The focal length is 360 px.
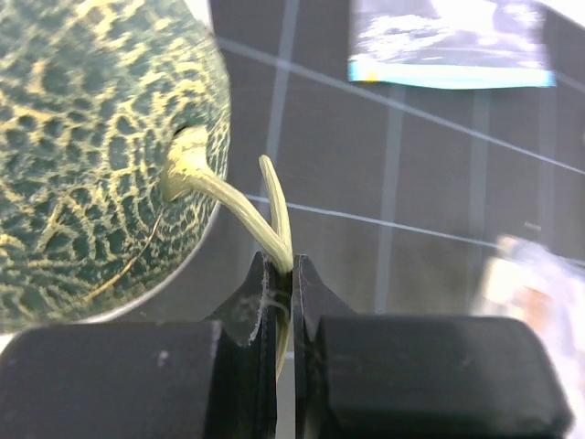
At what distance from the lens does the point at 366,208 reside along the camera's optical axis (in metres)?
0.294

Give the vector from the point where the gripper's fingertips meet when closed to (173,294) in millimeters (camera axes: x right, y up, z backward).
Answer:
(-74, -28, -81)

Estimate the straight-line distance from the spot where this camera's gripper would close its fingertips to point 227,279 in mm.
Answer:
106

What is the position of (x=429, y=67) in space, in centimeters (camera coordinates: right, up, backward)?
(12.1, 13.7, -31.6)

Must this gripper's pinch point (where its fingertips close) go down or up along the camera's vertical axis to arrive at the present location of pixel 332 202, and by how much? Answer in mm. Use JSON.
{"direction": "up", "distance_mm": 33}

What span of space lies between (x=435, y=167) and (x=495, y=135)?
9.5 centimetres

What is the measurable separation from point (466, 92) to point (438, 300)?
20.7cm

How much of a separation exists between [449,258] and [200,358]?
330mm

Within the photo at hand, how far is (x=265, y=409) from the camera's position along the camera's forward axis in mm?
66

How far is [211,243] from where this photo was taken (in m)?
0.242

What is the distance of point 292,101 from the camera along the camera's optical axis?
27.7 centimetres

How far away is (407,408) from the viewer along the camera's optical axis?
0.096ft

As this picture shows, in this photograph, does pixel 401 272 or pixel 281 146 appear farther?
pixel 401 272

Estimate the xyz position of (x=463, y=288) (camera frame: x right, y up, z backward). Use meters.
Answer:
(0.157, -0.062, -0.329)

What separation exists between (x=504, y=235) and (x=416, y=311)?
0.134 m

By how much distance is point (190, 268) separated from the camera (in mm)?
236

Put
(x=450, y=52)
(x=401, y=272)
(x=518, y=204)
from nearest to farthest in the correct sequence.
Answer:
(x=401, y=272)
(x=450, y=52)
(x=518, y=204)

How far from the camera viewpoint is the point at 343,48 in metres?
0.300

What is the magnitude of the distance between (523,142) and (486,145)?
5.8 centimetres

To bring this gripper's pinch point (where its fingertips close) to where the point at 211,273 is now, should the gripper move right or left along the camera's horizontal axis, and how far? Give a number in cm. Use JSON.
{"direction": "left", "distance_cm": 5.1}

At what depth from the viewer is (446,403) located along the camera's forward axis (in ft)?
0.097

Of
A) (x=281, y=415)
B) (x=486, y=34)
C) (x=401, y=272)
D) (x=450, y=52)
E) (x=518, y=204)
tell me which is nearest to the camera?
(x=281, y=415)

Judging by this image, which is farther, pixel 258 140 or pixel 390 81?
pixel 390 81

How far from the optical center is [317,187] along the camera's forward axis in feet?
0.913

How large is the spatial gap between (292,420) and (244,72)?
0.830 ft

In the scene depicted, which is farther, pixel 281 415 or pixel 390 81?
pixel 390 81

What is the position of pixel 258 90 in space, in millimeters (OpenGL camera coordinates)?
(-26, 98, -266)
